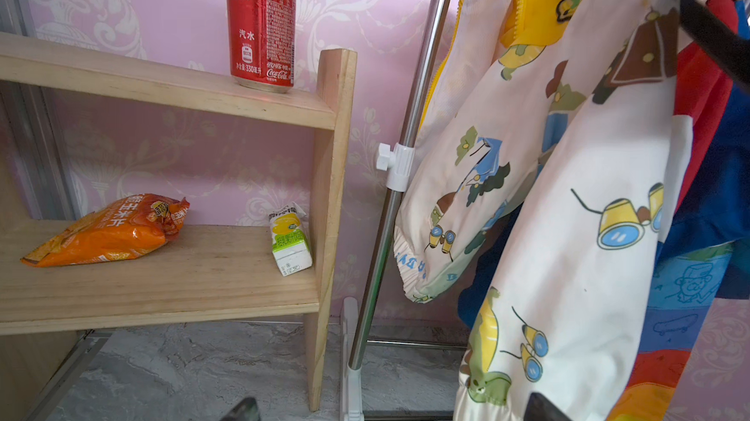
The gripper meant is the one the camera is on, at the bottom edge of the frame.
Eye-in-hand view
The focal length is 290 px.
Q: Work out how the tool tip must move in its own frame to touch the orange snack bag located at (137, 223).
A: left 30.6 centimetres, down 4.6 centimetres, forward 25.7 centimetres
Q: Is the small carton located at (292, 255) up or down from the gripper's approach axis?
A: down
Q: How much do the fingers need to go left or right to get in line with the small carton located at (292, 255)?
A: left 13.7 centimetres
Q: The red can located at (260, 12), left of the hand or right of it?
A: left
